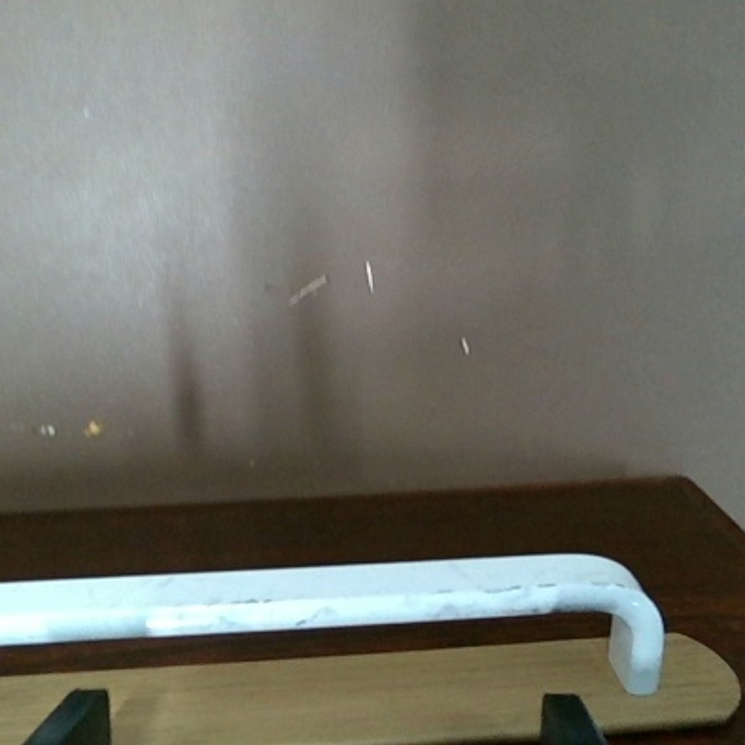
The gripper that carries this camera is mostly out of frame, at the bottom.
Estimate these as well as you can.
> In your own frame, how far and which ways do you need to move to touch the smooth white U-shaped handle located at [263, 617]?
0.4 inches left, 1.1 inches up, 0.7 inches back
